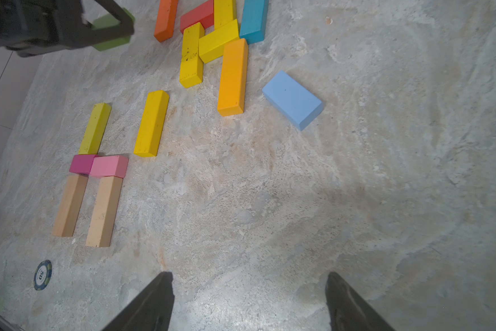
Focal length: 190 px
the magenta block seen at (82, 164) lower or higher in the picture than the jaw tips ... Higher
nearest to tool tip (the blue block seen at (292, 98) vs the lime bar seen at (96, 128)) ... The blue block
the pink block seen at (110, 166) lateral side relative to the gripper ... Left
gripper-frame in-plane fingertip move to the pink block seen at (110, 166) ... Left: 203 millimeters and down: 31 millimeters
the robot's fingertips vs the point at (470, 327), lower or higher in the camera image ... Higher
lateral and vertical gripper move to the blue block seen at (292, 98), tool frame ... Right: 44 millimeters and up: 63 millimeters
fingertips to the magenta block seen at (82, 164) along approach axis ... 217 millimeters
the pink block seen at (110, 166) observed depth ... 280 millimeters
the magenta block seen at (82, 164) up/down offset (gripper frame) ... Down: 42 millimeters
